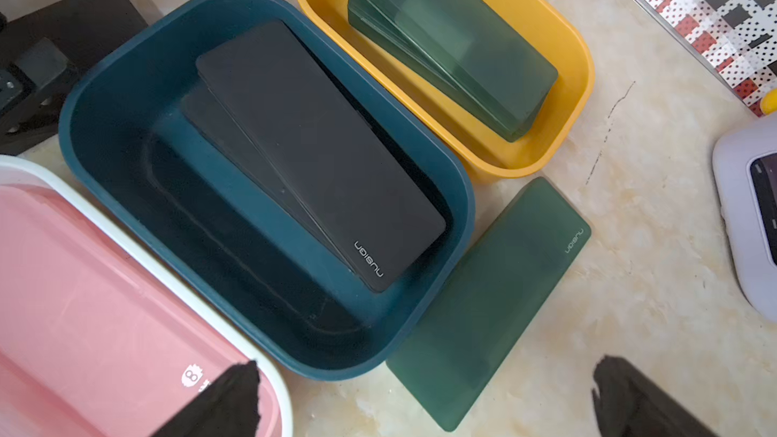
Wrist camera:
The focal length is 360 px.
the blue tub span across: 167 mm
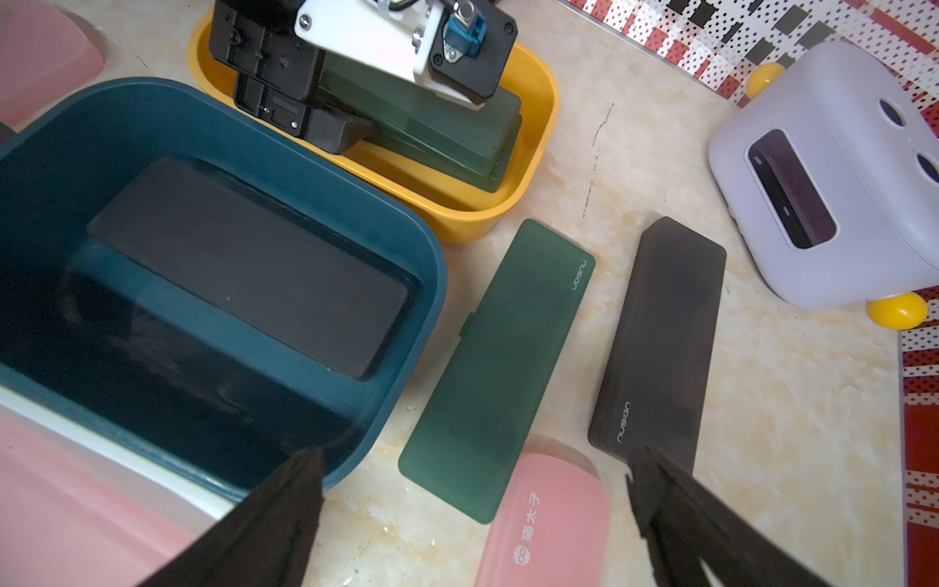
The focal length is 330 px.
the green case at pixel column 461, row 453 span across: 69 mm
